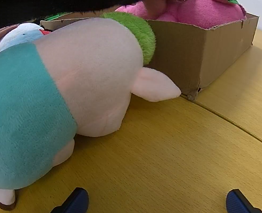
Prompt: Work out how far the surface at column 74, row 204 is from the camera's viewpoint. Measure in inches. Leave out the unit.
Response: 3.2

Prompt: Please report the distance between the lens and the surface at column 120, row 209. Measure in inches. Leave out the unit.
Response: 3.9

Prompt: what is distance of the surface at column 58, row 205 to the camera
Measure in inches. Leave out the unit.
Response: 4.2

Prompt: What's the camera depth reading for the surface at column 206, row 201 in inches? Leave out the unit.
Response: 3.7

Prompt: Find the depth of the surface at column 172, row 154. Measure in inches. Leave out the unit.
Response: 5.0

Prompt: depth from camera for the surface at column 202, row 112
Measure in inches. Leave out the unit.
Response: 6.3

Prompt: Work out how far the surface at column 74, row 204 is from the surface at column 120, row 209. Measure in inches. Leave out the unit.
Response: 1.4

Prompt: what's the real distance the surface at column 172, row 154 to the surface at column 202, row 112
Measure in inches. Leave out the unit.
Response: 2.4

